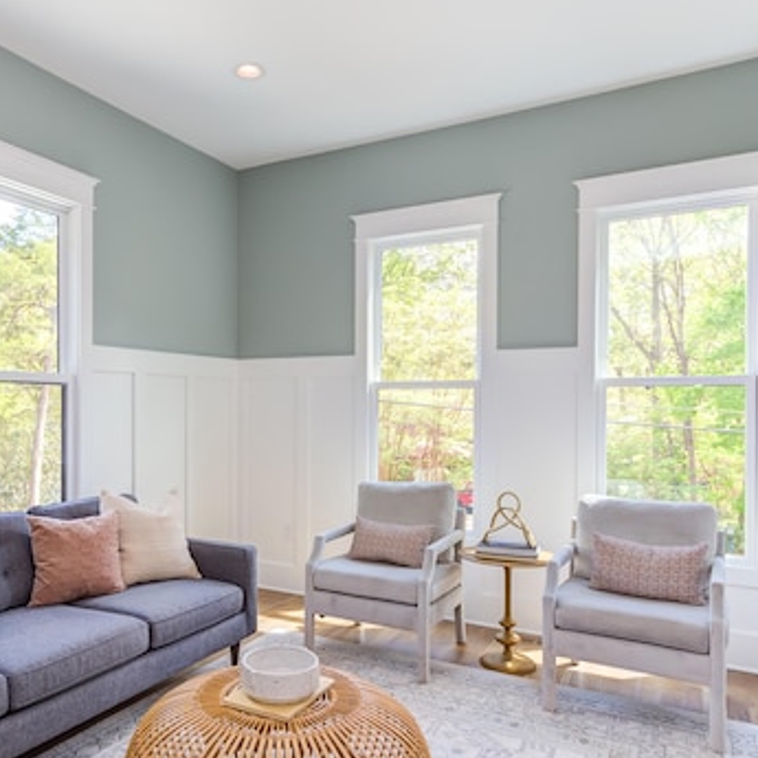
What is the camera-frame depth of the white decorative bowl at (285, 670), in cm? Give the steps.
Edge pixels: (239, 674), (321, 674)
Real span across the line of sight ≈ 23.3 cm
Span in the image = 321 - 239 = 82 px
Focal length ≈ 700 px
Distance from the camera = focal length × real span / span in the image = 700 × 23.3 / 82 = 198.9 cm
